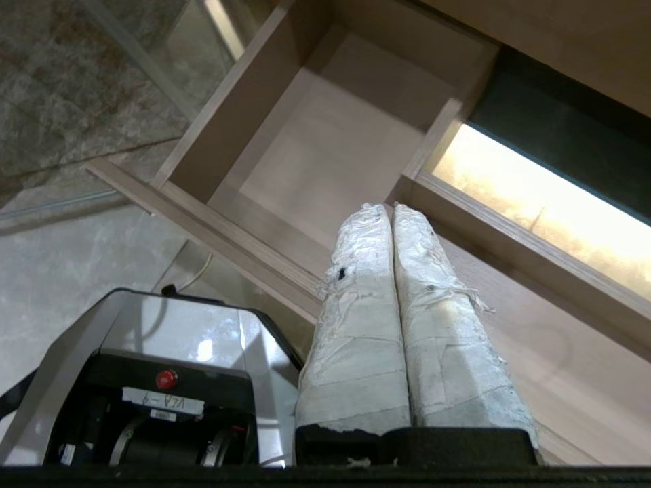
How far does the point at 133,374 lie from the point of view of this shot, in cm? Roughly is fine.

65 centimeters or so.

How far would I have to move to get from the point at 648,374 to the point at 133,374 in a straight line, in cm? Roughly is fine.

Estimated: 71 centimeters.

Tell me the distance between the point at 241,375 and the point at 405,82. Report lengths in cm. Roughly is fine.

Approximately 49 centimeters.

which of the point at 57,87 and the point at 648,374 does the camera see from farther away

The point at 57,87 is the more distant one.

